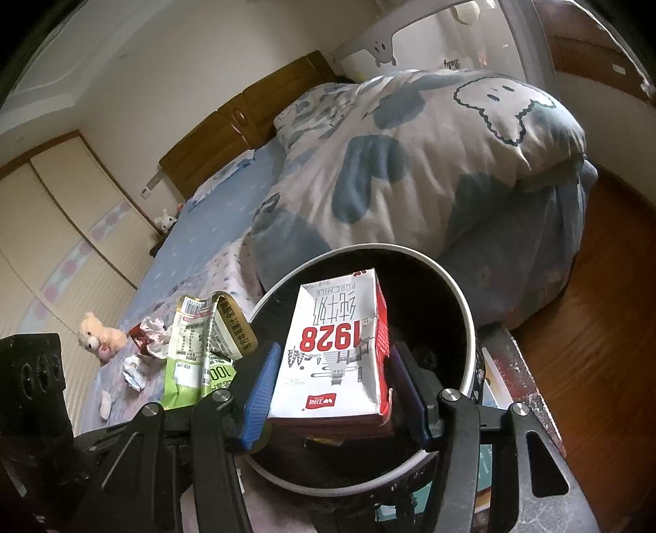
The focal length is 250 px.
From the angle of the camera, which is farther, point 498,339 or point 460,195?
point 498,339

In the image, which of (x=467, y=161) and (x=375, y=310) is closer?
(x=375, y=310)

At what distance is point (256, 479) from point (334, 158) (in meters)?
0.407

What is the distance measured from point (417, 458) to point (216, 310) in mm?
157

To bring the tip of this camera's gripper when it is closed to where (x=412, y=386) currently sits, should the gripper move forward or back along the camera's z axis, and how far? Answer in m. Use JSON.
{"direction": "back", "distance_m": 0.049}

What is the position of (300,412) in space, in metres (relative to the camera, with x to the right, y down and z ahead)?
(-0.013, 0.051, 0.088)

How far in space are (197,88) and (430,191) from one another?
7.965 feet

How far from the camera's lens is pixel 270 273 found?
34.2cm

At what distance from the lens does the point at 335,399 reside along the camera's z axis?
9.0 cm

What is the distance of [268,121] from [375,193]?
2084 mm

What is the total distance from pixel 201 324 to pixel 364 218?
207 millimetres

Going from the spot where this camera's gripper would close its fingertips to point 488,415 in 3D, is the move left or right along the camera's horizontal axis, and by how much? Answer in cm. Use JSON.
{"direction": "right", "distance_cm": 5.1}

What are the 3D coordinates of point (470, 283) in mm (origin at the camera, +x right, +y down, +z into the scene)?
(236, 4, 390)

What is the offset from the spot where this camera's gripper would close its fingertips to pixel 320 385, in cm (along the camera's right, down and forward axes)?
(-0.6, 0.6, -3.2)

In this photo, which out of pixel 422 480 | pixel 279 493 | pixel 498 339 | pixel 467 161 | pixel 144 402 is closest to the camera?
pixel 422 480

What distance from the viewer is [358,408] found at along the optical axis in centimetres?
8.5

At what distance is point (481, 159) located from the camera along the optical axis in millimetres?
232

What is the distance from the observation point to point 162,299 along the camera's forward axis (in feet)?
2.334

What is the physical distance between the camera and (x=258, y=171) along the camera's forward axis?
127.2 cm

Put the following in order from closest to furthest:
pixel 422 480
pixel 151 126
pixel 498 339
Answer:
pixel 422 480 < pixel 498 339 < pixel 151 126

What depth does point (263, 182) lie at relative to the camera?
1019mm

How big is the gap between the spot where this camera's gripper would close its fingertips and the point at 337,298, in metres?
0.029

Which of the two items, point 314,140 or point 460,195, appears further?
point 314,140

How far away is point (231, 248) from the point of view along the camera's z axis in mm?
443

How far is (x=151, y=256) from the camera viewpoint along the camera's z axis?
2.080 metres

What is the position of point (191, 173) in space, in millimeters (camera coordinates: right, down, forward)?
(-1339, -1012, 1944)

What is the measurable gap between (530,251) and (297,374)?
1.548 ft
